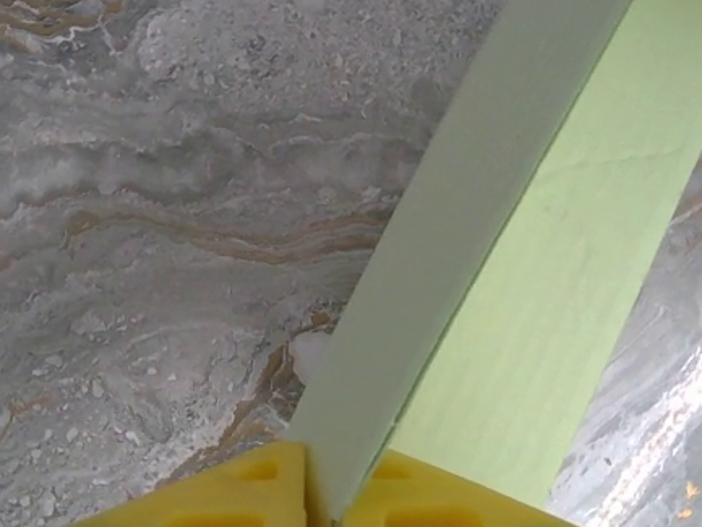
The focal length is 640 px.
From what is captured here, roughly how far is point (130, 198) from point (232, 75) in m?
0.06

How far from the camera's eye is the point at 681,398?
0.713ft

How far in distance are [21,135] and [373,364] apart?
180 mm

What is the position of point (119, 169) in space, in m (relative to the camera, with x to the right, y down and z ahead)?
(-0.079, -0.032, 0.211)

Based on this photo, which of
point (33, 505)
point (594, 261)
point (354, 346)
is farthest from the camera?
point (33, 505)

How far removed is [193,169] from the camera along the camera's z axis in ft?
0.70

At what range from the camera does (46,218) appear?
207 millimetres

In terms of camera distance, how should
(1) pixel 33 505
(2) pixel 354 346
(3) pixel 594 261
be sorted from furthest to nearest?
(1) pixel 33 505
(3) pixel 594 261
(2) pixel 354 346

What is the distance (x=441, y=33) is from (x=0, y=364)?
7.40 inches

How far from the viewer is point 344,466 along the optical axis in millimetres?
78

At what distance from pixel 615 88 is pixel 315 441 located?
84 mm

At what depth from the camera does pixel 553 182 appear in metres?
0.11

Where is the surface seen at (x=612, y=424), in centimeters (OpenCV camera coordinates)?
(8.5, 5.2, 21.4)

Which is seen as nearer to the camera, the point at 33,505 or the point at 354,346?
the point at 354,346

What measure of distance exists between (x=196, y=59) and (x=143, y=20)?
0.96 inches

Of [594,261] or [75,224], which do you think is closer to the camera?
[594,261]

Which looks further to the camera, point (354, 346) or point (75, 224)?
point (75, 224)

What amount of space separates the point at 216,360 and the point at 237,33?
114 mm

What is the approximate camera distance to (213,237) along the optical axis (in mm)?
211

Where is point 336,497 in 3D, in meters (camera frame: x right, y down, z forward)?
(-0.002, 0.027, 0.074)

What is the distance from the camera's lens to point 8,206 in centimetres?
20.7

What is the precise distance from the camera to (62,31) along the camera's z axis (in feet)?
0.71

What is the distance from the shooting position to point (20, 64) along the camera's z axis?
0.21 metres
